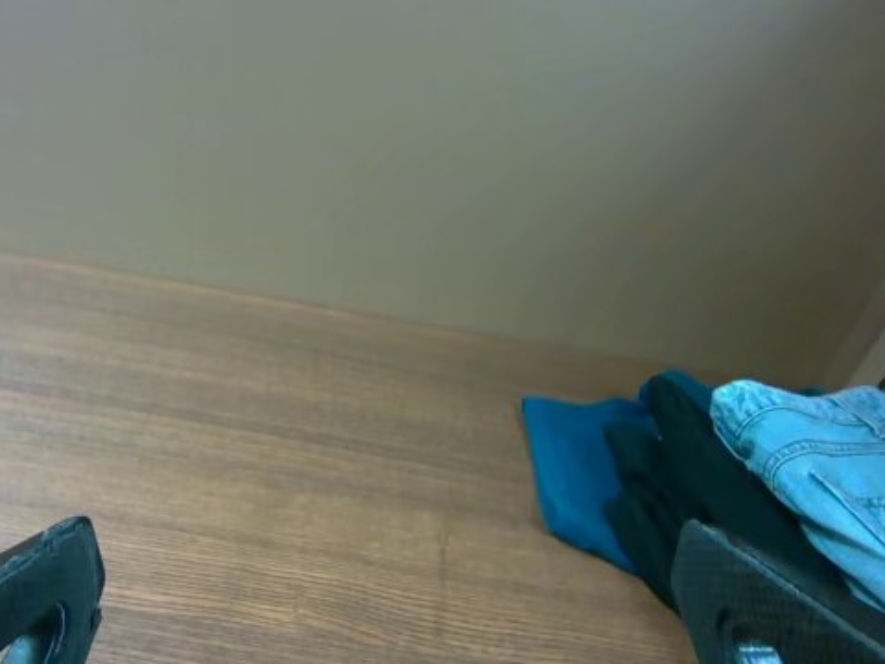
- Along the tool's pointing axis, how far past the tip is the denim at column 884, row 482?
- 244mm.
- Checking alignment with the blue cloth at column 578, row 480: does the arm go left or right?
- Right.
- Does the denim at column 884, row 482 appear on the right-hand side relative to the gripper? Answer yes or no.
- Yes.
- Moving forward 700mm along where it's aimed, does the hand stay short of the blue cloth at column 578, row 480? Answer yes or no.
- No.
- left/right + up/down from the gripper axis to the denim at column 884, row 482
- Right: 317mm; down: 182mm.
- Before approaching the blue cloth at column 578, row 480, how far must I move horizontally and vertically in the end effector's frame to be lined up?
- Right: 123mm; down: 201mm.
